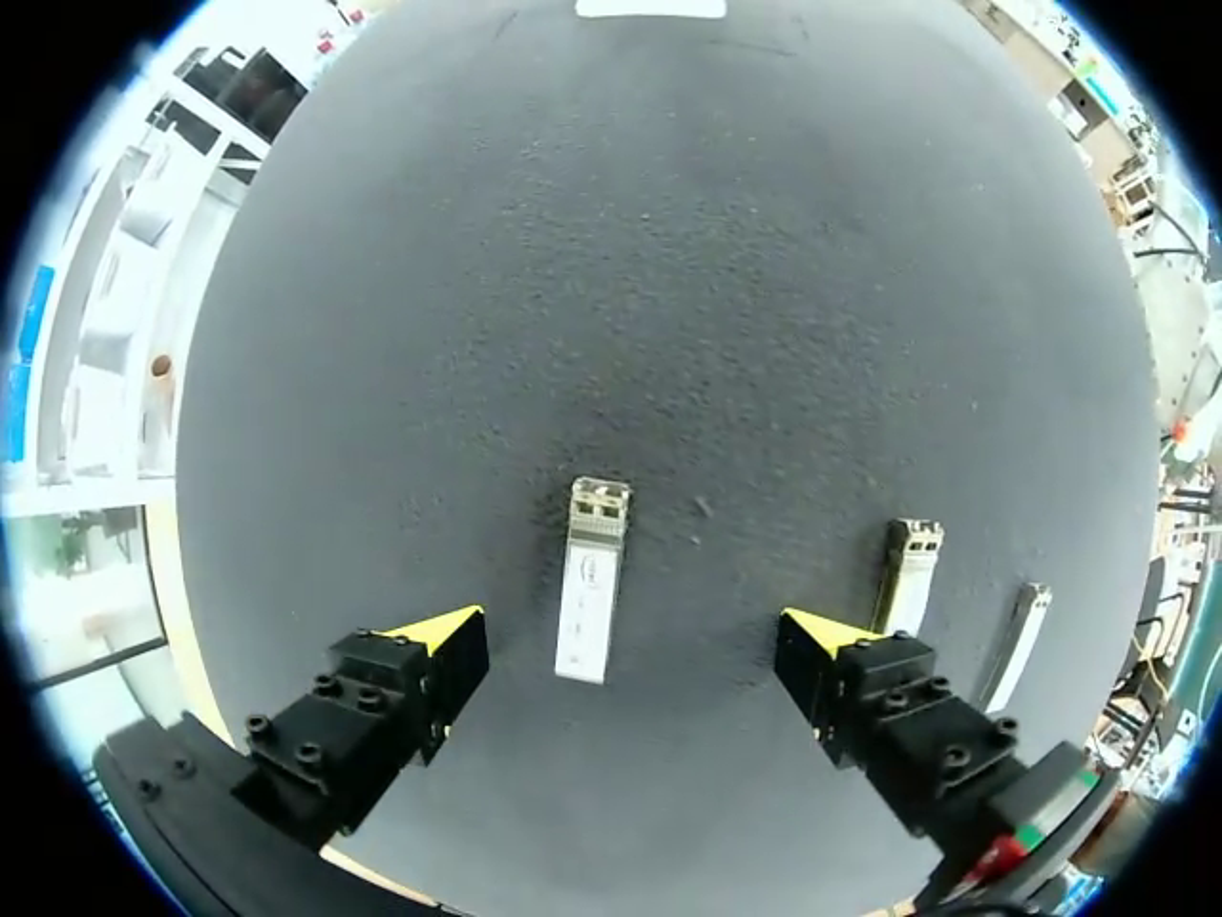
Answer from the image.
[INFO] the labelled module at (596, 501) depth estimate: 10 cm
